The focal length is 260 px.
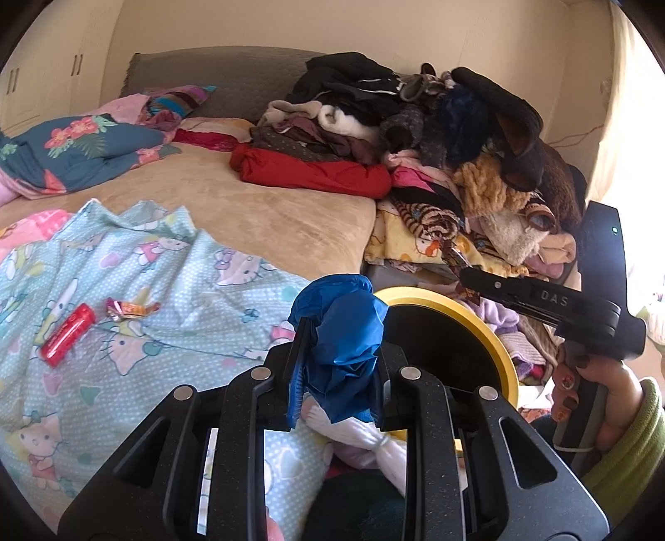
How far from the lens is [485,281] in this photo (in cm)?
18.7

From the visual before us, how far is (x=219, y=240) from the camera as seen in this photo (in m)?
0.430

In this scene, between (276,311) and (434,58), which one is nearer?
(276,311)

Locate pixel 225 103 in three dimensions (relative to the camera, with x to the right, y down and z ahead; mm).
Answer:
(-624, -943, 1186)

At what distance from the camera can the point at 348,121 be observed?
80.4 cm

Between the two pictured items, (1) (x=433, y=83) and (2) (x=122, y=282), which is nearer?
(2) (x=122, y=282)

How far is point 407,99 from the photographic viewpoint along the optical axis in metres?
0.794

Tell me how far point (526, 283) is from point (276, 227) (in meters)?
0.469

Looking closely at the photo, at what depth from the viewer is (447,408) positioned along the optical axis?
0.182ft

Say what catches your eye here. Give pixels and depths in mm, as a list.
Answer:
- patterned sheet (187,291): 291 mm

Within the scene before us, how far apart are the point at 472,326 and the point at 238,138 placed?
1184 millimetres

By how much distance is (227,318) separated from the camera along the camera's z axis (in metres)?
0.278

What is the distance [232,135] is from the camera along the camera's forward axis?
1048mm

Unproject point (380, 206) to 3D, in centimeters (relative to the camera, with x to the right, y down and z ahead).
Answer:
(17.5, -21.1, 89.3)

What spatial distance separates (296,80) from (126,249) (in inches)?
50.97

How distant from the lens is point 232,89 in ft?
3.789

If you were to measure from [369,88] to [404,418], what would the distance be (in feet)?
3.368

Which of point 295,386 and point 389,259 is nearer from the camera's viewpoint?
point 295,386
